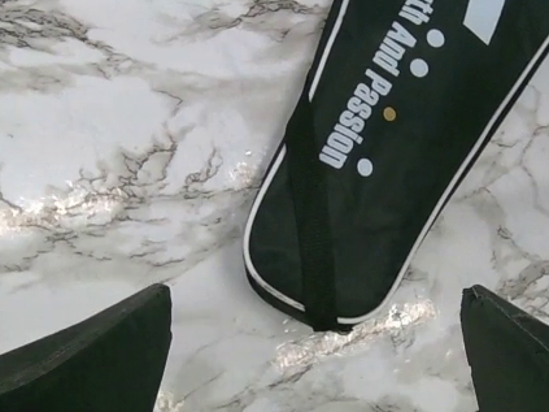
The horizontal offset in the image from the tool tip to the bag seen at [452, 7] is 8 cm right.
The remaining forward travel before the fingers are even with the bag seen at [452, 7] is 26 cm.
